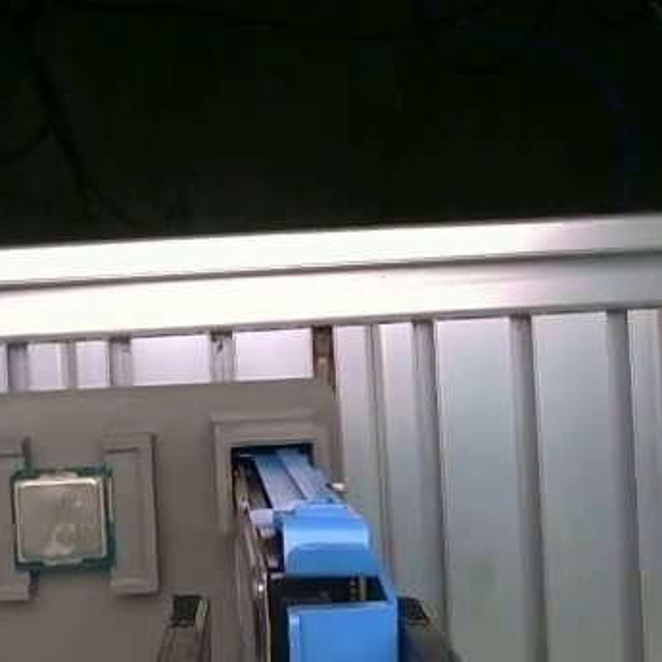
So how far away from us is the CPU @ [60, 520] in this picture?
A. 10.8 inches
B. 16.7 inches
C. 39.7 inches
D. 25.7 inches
A.
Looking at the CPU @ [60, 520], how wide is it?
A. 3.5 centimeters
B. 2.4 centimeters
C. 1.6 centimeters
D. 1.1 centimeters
A.
